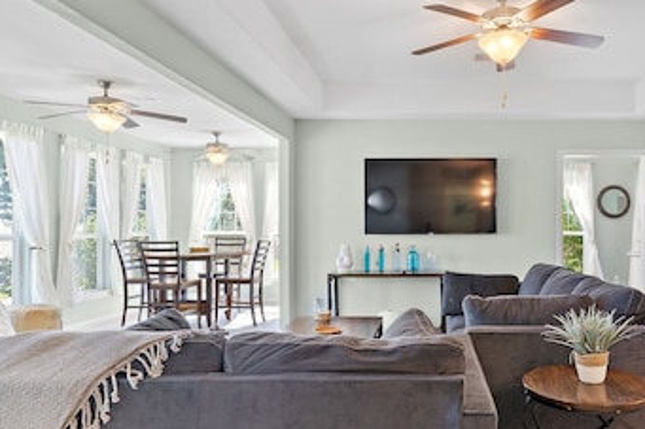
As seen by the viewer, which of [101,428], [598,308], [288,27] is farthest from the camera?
[288,27]

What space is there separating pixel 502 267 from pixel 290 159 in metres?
2.65

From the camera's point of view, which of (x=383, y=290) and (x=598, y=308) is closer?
(x=598, y=308)

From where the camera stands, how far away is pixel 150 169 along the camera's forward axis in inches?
344

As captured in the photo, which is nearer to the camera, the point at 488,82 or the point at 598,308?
the point at 598,308

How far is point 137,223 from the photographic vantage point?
8.65 m

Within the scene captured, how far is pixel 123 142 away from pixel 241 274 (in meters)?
2.33

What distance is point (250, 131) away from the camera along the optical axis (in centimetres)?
726

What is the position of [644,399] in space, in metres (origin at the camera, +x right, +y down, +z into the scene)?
(1.21, 0.70, 1.92)

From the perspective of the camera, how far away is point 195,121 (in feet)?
22.6

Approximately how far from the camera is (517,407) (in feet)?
8.17

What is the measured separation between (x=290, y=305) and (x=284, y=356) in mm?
4634

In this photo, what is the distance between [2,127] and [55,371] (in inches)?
199

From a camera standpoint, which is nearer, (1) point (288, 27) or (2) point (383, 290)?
(1) point (288, 27)

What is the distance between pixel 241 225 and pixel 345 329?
528cm

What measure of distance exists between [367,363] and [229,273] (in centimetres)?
647

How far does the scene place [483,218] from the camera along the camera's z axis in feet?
19.7

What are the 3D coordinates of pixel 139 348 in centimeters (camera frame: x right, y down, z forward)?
(-52, 40, 179)

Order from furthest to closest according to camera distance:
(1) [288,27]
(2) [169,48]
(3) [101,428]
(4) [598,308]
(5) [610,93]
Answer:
(5) [610,93] > (1) [288,27] > (2) [169,48] > (4) [598,308] > (3) [101,428]

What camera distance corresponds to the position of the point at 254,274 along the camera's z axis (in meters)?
7.49

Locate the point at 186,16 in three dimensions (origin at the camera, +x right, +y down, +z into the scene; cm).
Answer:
(-75, -114, 346)

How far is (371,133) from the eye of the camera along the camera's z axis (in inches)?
249

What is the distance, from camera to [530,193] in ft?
19.6
